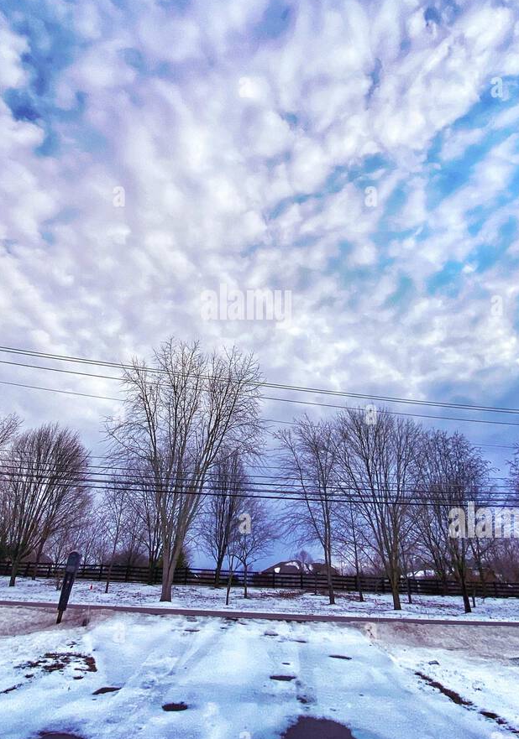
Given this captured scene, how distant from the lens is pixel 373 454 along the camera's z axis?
2610 centimetres

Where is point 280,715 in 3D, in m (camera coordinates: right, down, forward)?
(0.28, 4.74, 6.19)

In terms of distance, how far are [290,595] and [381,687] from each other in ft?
76.3

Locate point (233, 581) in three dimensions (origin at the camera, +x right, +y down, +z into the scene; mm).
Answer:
(-2049, 15838, 33028)

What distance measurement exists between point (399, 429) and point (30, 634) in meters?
22.1

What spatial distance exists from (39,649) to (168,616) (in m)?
5.58

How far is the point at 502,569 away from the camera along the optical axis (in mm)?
42045

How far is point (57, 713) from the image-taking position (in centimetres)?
570

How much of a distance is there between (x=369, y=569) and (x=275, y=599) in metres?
12.5

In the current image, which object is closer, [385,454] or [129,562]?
[385,454]

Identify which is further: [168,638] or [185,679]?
[168,638]

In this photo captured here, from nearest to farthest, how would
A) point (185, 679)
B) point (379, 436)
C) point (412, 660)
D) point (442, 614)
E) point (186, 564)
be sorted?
point (185, 679)
point (412, 660)
point (442, 614)
point (379, 436)
point (186, 564)

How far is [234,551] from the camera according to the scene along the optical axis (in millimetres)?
33296

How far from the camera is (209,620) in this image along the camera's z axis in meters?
13.9

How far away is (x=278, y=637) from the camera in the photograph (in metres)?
12.1

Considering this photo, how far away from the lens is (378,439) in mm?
26474

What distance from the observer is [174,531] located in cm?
2147

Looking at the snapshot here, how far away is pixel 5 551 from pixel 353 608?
25365 millimetres

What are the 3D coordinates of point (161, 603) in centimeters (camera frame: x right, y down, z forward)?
(-424, 1007, 1900)

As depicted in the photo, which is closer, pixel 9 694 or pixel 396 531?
pixel 9 694

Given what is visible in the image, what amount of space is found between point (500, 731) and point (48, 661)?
24.5 ft

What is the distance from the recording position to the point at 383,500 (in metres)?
24.1

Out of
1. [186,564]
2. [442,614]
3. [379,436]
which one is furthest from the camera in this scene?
[186,564]
